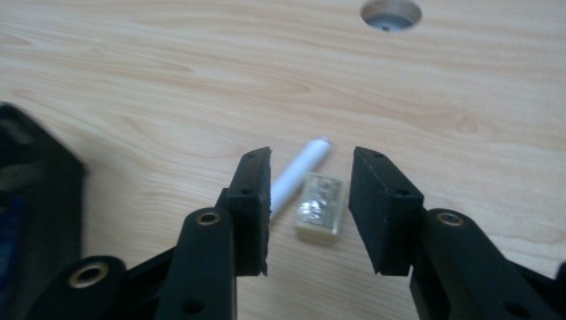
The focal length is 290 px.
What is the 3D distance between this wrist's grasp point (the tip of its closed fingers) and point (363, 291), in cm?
6.9

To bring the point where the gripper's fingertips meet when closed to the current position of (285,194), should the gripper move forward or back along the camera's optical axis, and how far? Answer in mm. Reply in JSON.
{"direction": "forward", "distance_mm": 46}

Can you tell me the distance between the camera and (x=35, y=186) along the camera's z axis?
0.457 ft

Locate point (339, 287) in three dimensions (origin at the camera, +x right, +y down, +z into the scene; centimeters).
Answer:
(2.8, 6.2, 14.0)

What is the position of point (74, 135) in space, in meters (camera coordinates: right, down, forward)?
(-0.152, -0.018, 0.210)

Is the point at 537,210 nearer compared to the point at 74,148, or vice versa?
the point at 537,210

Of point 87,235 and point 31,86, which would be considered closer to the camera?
point 87,235

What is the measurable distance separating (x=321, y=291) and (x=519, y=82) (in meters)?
0.190

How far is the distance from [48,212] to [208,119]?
104 mm

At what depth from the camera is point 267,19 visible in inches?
10.13

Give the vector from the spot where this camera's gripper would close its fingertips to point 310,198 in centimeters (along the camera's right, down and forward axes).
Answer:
(0.6, 1.4, 4.0)

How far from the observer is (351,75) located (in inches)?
8.34

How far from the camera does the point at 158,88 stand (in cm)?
22.6

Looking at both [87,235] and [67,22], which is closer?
[87,235]

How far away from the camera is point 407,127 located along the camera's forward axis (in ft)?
0.602

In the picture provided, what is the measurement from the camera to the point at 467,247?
0.199 ft

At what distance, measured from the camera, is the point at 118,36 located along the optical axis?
0.268 meters

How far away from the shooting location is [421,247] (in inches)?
2.82

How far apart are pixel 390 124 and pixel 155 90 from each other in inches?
6.90

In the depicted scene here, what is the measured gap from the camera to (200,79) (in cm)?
22.6

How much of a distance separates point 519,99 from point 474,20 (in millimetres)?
84

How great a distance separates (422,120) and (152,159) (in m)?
0.177

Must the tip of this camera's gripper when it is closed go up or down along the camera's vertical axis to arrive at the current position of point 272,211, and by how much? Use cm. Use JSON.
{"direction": "down", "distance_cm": 2.1}

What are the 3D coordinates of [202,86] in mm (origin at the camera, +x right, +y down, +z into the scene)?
(-61, -56, 222)

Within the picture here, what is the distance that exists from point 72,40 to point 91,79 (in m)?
0.069

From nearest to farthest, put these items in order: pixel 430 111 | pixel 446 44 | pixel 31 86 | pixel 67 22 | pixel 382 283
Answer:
pixel 382 283 < pixel 430 111 < pixel 446 44 < pixel 31 86 < pixel 67 22

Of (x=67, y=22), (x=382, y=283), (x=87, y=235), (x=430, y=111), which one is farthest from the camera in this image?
(x=67, y=22)
